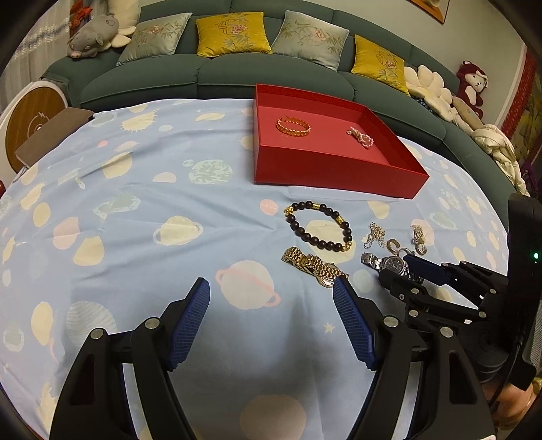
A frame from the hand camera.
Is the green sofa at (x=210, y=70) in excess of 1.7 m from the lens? No.
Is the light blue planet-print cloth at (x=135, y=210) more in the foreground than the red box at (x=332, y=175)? Yes.
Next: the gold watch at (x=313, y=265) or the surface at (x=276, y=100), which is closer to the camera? gold watch at (x=313, y=265)
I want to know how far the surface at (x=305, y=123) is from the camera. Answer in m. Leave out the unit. 0.331
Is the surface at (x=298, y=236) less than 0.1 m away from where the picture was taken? No.
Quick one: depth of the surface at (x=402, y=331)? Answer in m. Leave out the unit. 0.065
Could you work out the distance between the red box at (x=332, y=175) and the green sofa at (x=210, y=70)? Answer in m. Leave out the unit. 0.825
